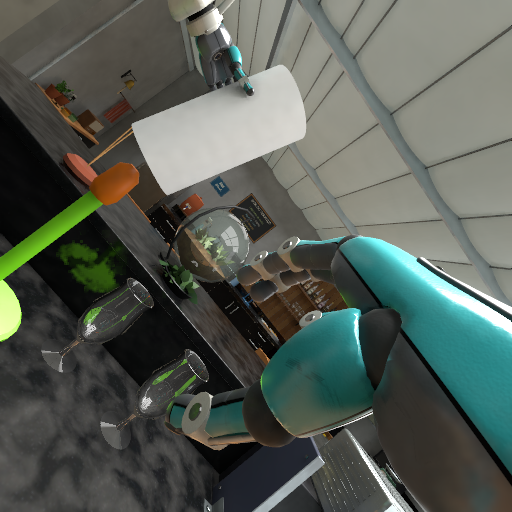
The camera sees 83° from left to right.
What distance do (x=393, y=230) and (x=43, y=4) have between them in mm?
3858

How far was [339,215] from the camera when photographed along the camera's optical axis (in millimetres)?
3491

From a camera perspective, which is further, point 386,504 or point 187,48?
point 187,48

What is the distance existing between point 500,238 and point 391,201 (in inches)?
33.56

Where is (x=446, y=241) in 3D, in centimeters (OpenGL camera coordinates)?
(144.9, 11.0, -219.0)

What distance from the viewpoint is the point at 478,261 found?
2.01m

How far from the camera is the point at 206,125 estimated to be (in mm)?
354

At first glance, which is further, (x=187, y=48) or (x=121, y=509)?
(x=187, y=48)

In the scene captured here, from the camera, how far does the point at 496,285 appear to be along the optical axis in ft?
6.68

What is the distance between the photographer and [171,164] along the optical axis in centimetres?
35.9

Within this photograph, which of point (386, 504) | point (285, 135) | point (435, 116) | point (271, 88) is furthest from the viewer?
point (435, 116)

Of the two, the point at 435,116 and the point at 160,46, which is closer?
the point at 435,116

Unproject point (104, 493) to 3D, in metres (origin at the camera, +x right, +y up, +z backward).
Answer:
(-0.203, -0.319, -0.387)

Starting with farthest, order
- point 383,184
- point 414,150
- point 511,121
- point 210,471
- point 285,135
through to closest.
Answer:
point 383,184
point 414,150
point 511,121
point 210,471
point 285,135

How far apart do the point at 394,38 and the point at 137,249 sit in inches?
66.40

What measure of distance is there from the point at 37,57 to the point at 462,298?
3930 mm

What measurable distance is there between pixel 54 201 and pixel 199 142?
39.8 centimetres

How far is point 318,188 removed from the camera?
3457mm

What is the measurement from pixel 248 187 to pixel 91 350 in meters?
4.50

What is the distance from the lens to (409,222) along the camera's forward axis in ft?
8.12

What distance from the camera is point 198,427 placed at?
0.241 ft

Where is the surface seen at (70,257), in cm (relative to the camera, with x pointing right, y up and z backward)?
(-37.7, -0.3, -58.5)

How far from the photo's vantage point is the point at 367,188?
2694 millimetres
